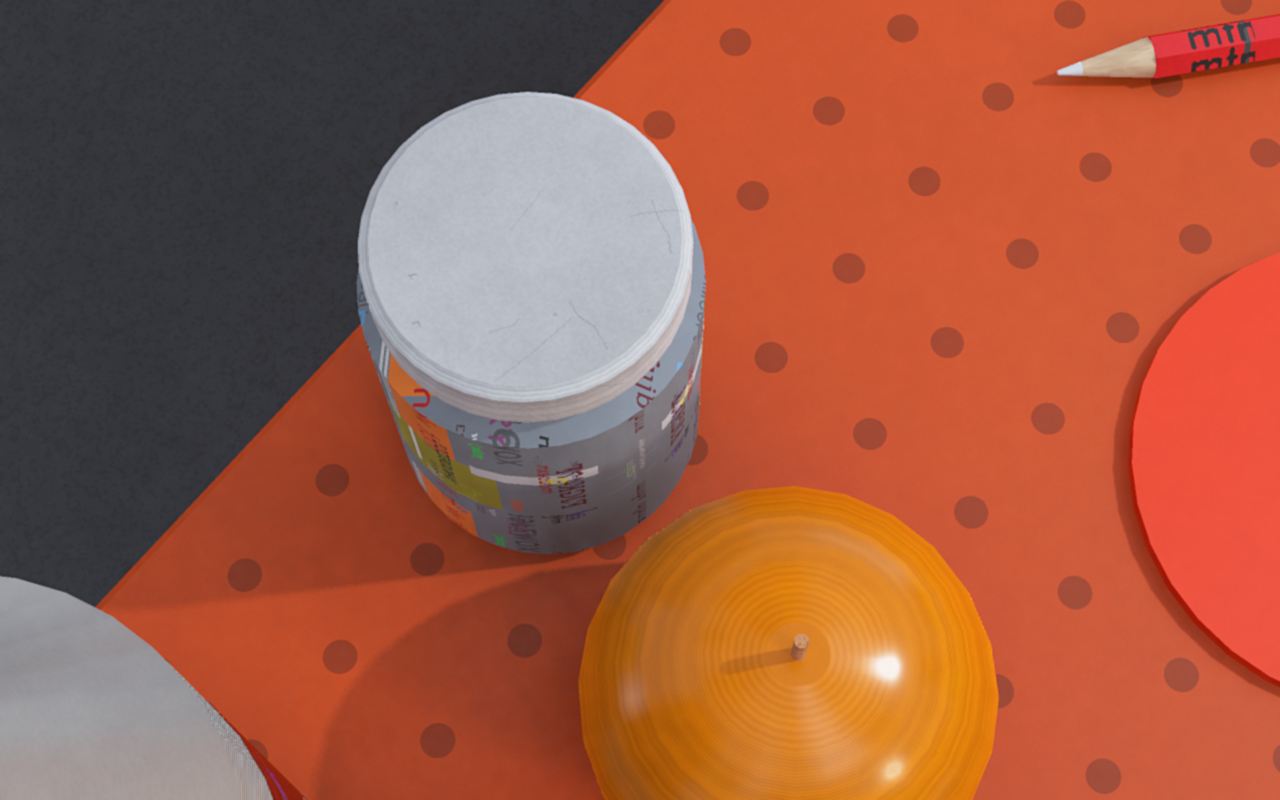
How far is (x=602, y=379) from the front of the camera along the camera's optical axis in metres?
0.374

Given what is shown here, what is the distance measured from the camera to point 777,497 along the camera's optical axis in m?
0.408

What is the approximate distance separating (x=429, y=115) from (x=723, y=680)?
42.92 inches

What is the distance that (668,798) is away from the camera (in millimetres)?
389

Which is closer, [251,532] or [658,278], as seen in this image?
[658,278]

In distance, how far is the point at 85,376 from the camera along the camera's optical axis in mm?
1381

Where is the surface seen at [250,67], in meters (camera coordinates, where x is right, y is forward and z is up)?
(-0.257, 1.450, 0.219)

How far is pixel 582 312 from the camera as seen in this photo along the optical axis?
376mm

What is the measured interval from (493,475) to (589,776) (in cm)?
7.7

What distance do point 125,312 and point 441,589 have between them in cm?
97.9

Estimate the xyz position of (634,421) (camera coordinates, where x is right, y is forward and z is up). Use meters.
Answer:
(-0.001, 0.395, -0.004)

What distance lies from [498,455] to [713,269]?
0.351 ft

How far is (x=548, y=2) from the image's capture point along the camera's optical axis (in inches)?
57.62

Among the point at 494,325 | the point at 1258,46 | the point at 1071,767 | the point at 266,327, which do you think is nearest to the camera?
the point at 494,325

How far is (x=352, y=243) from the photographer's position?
1.409m

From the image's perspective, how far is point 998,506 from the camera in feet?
1.534

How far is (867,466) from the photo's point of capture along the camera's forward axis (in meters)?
0.471

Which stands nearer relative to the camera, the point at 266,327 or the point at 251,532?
the point at 251,532

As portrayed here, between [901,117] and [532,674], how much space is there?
0.497 ft

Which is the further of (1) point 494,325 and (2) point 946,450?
(2) point 946,450

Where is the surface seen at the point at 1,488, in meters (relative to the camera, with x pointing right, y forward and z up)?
(-0.395, 1.358, -0.055)

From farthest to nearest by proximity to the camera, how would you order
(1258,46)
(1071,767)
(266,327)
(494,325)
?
(266,327), (1258,46), (1071,767), (494,325)

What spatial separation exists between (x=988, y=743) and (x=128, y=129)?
1132mm
